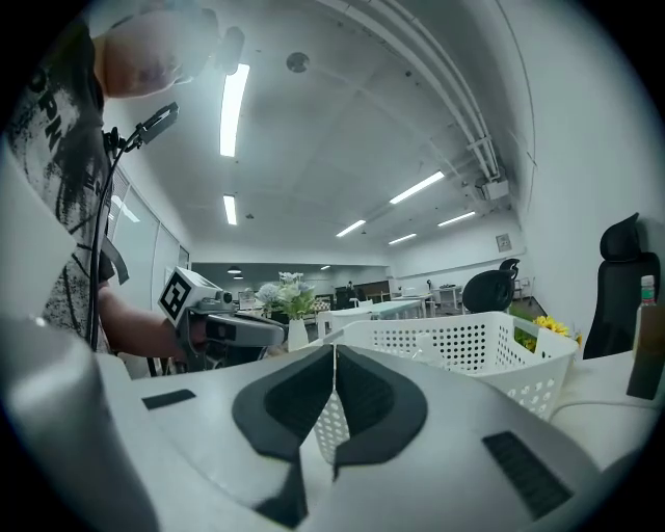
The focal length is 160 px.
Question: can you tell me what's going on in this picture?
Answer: a fisheye view from a gripper shows its black fingers in front of a white plastic basket in a bright office, with a person on the left holding another device and flowers nearby.

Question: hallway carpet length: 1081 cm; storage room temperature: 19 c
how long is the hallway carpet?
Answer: 1081 cm

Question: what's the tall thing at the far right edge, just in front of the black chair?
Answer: it's a dark bottle with a green and white top.

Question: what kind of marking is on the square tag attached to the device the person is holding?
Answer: a black and white fiducial-style pattern

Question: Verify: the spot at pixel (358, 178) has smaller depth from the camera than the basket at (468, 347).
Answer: nope

